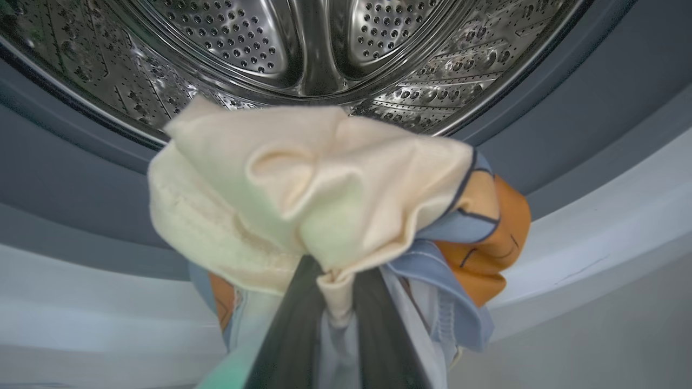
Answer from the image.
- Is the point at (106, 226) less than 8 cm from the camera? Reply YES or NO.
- NO
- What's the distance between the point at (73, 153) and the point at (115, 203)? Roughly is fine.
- Somewhere around 3 cm.
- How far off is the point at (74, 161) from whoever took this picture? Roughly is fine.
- I'd say 12 cm.
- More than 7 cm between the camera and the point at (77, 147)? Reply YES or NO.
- YES
